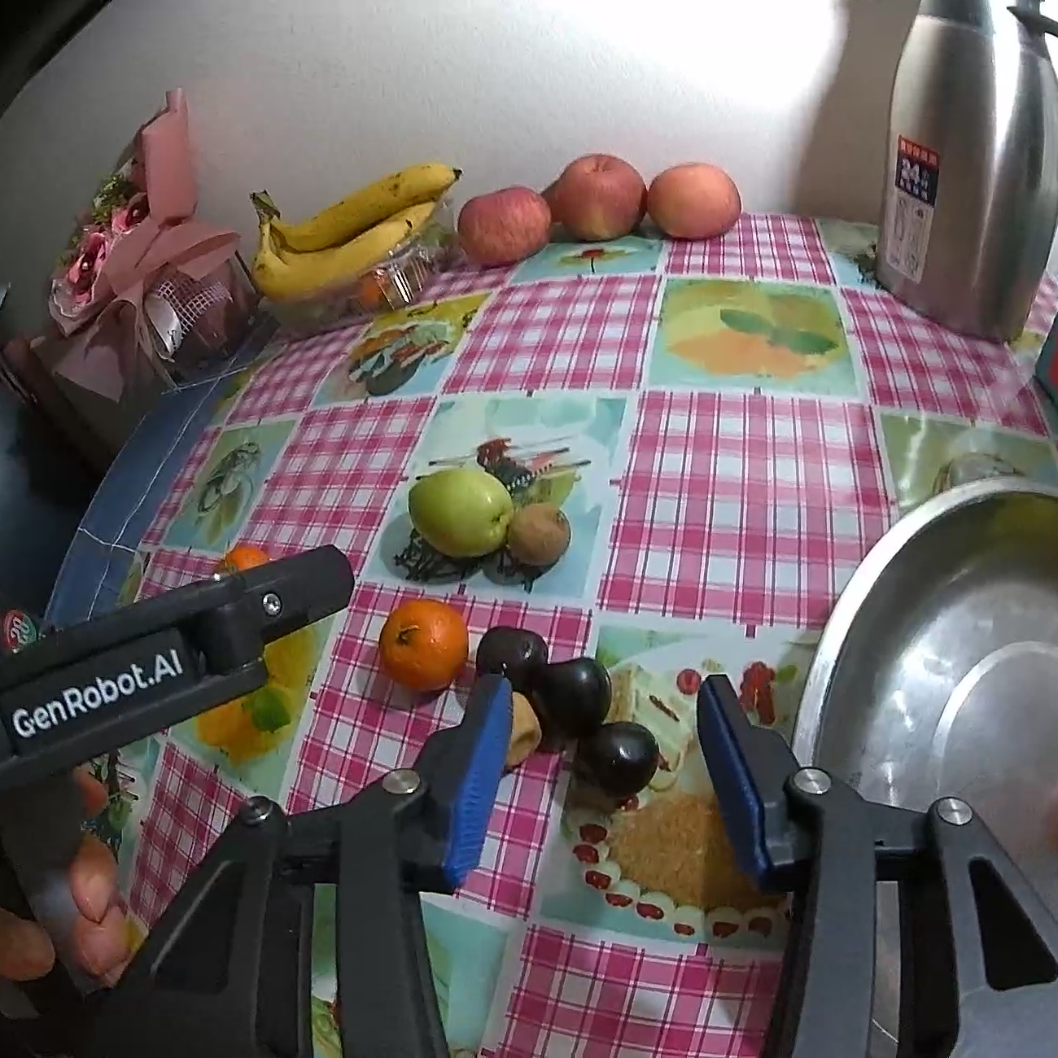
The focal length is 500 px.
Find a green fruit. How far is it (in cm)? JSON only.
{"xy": [460, 509], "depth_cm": 19.6}
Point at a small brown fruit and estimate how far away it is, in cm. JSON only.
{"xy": [541, 531], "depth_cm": 19.6}
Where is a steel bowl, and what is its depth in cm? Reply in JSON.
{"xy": [993, 648], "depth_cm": 15.5}
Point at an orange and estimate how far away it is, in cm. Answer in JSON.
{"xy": [423, 637], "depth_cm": 17.6}
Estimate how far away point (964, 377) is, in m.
0.221
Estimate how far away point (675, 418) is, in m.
0.239
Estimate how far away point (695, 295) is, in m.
0.287
